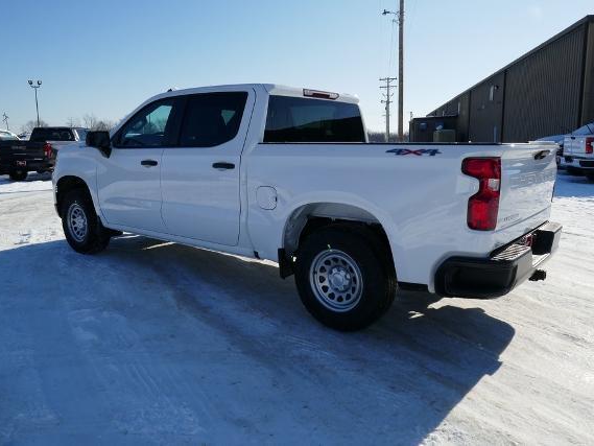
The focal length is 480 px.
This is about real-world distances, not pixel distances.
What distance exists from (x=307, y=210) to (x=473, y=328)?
64.3 inches

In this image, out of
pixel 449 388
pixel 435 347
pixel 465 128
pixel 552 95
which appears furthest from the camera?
pixel 465 128

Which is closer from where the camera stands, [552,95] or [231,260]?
[231,260]

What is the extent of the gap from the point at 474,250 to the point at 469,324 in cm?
113

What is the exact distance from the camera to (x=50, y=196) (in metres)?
12.2

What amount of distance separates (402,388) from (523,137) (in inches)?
1128

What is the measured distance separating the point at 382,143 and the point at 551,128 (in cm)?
2356

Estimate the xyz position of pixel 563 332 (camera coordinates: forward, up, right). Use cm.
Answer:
(361, -85, 205)

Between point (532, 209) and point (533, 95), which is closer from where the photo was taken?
point (532, 209)

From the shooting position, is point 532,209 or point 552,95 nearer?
point 532,209

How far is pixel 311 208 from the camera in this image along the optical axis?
12.6 feet

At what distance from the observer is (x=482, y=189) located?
2.89 m

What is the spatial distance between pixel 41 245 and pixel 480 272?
19.3 ft

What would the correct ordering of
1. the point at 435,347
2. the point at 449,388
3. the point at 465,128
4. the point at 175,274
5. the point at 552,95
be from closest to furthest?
the point at 449,388
the point at 435,347
the point at 175,274
the point at 552,95
the point at 465,128

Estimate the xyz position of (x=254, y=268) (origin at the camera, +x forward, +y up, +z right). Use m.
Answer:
(5.38, -0.52, -0.48)

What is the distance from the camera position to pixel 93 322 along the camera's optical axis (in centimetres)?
387

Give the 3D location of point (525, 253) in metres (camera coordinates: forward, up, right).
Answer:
(3.18, -0.21, 1.55)

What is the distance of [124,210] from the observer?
5.40 metres

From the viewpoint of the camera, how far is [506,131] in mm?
31237

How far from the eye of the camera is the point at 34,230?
7.67 metres

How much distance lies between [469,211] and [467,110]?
45.8m

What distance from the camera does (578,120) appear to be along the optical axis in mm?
20096

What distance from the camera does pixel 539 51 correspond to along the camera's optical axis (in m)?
24.9
